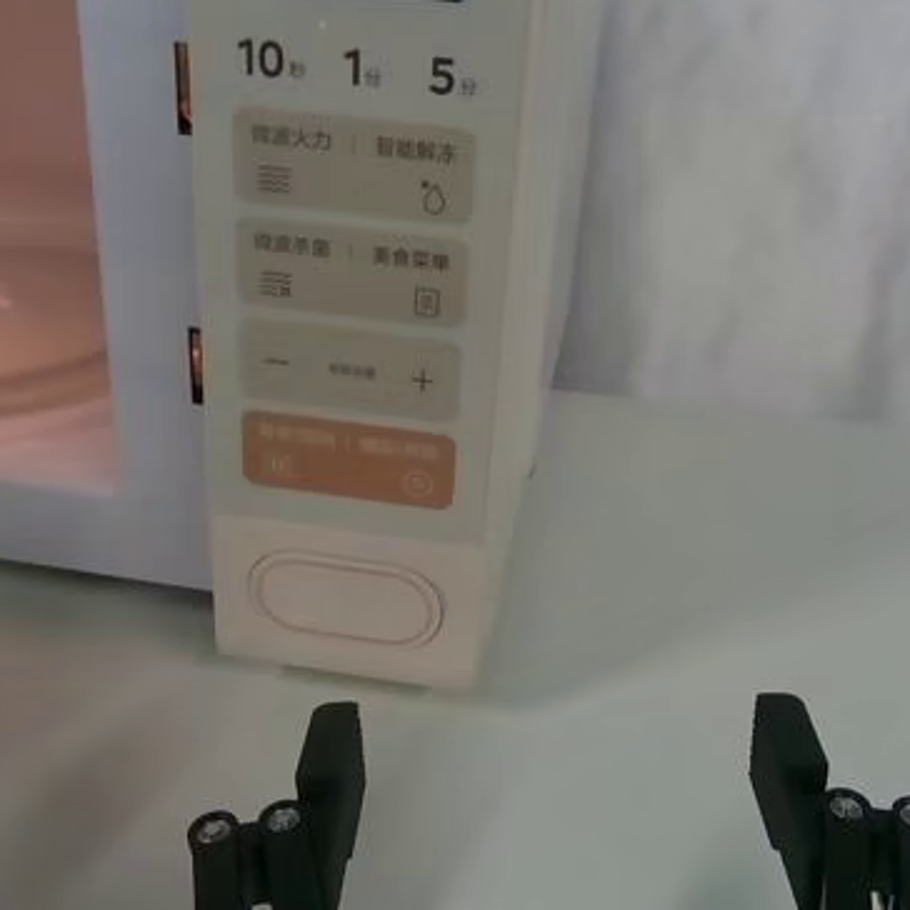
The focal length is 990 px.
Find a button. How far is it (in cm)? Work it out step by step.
Pixel: (308, 593)
Edge pixels: (247, 584), (440, 613)
Size in the image = sqrt((440 - 247)^2 + (613 - 584)^2) = 195 px
Real size ≈ 5.7 cm
Depth = focal length * real size / size in the image = 990 * 5.7 / 195 = 28.9 cm
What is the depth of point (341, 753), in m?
0.160
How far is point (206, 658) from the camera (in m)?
0.315
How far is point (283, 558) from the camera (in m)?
0.280
